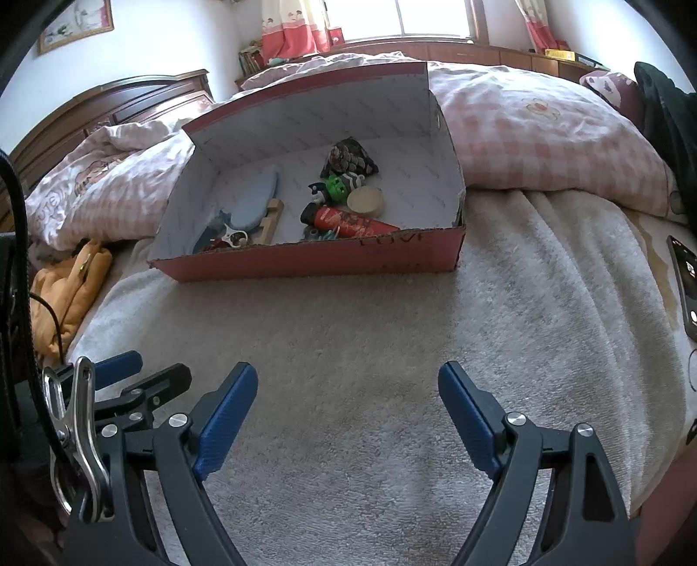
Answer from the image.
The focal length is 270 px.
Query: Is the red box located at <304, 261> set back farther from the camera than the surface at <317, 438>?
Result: Yes
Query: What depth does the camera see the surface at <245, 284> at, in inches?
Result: 8.5 in
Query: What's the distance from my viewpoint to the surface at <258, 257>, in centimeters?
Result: 18.3 cm
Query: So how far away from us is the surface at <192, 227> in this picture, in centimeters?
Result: 26.8 cm
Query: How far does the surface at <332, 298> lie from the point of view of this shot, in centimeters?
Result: 18.8 cm
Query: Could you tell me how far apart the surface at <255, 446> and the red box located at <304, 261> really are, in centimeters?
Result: 12.4 cm
